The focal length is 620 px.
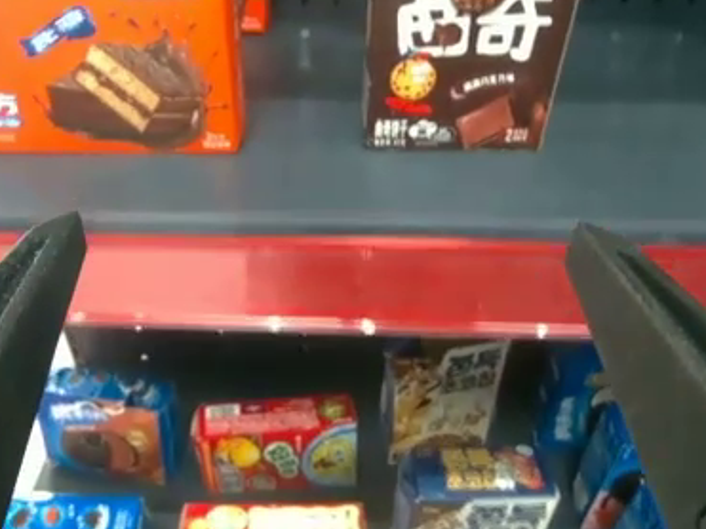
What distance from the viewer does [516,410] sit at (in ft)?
2.18

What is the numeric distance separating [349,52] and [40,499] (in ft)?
1.36

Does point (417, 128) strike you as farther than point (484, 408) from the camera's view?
No

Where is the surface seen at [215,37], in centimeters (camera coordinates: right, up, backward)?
(-6.2, 10.2, -27.7)

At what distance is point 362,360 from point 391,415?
78mm

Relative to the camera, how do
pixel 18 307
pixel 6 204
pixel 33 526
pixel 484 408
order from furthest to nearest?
pixel 484 408, pixel 33 526, pixel 6 204, pixel 18 307

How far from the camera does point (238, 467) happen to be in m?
0.56

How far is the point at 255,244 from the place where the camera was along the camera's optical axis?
0.27 meters

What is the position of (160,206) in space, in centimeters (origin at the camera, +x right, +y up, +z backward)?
(-8.8, 2.6, -27.6)

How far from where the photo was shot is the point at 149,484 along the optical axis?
57.6 cm

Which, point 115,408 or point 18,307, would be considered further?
point 115,408

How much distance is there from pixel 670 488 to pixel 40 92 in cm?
29.9

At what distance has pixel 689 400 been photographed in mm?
93

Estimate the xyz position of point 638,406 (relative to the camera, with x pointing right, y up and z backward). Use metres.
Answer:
(0.045, -0.023, -0.105)

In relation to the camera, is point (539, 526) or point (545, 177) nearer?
point (545, 177)

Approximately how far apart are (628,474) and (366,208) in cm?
40.6

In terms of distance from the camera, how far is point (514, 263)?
0.28 m

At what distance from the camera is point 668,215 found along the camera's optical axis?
29.9cm

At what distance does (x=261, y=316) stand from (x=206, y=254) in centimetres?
3.7

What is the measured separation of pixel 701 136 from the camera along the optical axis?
36.6 cm

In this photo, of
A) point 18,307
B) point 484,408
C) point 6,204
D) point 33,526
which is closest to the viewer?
point 18,307

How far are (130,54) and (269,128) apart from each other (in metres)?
0.09

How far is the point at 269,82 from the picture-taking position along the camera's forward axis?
38.5cm
